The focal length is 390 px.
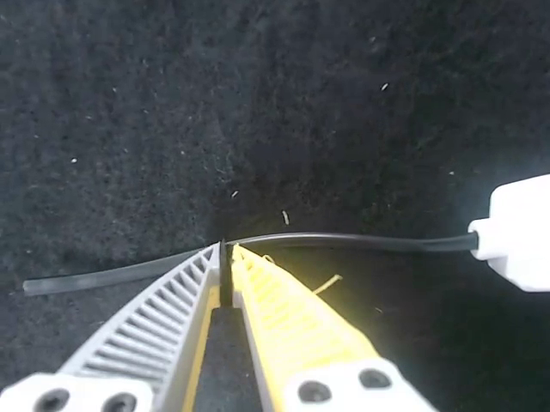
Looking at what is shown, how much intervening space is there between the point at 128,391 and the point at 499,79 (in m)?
0.117

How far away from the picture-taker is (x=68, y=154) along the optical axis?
112mm

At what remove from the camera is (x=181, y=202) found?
0.116 metres

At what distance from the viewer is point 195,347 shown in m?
0.094

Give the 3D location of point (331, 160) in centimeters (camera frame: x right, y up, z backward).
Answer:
(1.9, 1.2, -11.3)

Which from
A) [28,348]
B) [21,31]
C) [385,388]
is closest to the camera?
[385,388]

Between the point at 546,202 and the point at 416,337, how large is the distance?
55 mm

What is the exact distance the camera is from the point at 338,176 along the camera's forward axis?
11.4 centimetres

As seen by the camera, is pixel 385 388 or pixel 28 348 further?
pixel 28 348

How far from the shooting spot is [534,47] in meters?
0.106

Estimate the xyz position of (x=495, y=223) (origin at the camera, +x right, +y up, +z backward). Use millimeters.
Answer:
(66, -7, -112)

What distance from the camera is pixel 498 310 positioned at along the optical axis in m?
0.123

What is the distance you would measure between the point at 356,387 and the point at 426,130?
73 millimetres

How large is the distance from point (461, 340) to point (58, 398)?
0.114 m

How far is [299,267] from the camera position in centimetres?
12.1

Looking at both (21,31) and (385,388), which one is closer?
(385,388)

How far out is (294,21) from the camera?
0.343 ft
